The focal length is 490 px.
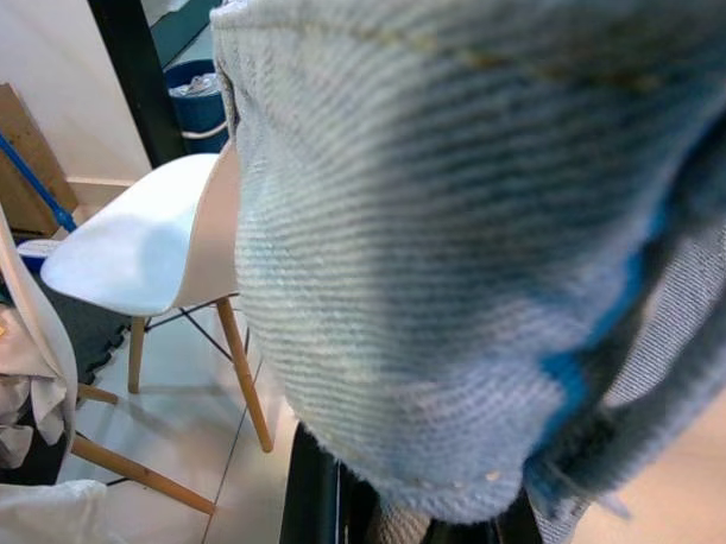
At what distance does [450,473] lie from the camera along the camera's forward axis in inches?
2.42

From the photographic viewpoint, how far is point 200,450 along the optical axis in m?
0.905

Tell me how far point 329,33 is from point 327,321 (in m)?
0.035

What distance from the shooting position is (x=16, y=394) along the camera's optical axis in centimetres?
45.3

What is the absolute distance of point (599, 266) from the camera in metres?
0.055

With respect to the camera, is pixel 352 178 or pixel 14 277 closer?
pixel 352 178

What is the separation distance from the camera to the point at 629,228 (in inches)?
2.09

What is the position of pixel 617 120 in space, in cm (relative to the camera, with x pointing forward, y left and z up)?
(4.7, -2.5, 1.5)

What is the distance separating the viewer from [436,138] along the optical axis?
52mm

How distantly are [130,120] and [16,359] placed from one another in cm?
79.1

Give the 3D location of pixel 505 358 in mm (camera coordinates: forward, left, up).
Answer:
(59, -17, -11)

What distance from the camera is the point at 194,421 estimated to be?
0.946m

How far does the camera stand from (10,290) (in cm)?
45.3

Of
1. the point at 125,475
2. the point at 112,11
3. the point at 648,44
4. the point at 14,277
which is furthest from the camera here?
the point at 112,11

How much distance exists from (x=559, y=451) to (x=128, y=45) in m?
1.193

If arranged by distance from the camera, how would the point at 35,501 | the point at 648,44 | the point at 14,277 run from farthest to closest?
the point at 14,277 → the point at 35,501 → the point at 648,44

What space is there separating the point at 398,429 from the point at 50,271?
2.766ft

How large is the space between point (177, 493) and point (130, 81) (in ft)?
2.773

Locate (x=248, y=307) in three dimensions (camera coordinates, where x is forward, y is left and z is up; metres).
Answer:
(0.072, 0.017, -0.005)

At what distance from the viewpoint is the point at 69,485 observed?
33.3 cm

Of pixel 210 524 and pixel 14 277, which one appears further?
pixel 210 524

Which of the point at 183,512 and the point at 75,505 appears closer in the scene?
the point at 75,505
